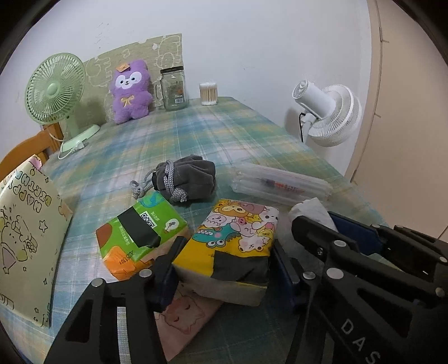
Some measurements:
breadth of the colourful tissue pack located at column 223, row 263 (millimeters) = 47
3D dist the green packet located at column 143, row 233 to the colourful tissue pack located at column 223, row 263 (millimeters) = 69
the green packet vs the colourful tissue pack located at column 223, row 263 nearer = colourful tissue pack
